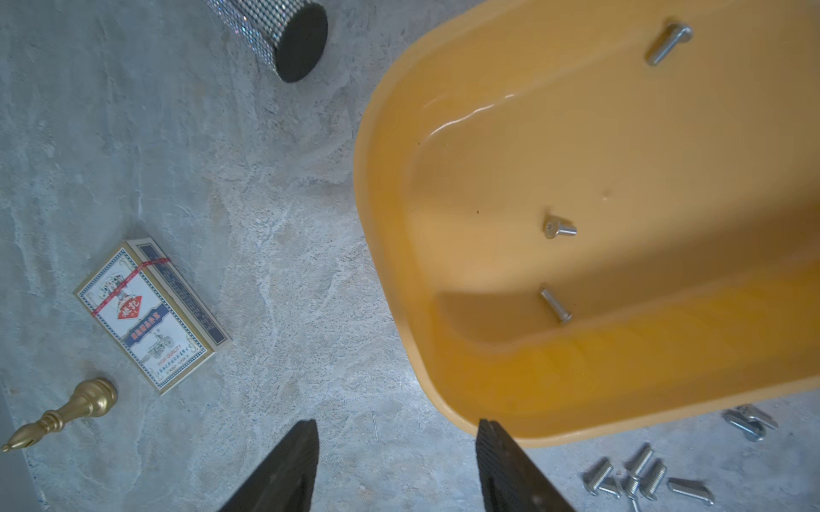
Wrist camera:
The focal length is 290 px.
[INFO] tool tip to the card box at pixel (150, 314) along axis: 9.2 cm
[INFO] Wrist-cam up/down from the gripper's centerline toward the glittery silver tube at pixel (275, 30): Up
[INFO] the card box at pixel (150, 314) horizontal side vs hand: Left
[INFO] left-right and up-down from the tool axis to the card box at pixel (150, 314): Left 16.4 cm, down 2.4 cm
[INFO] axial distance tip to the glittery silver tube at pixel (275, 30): 9.8 cm
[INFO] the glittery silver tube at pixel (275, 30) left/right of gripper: Left
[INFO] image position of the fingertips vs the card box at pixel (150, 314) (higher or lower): Lower
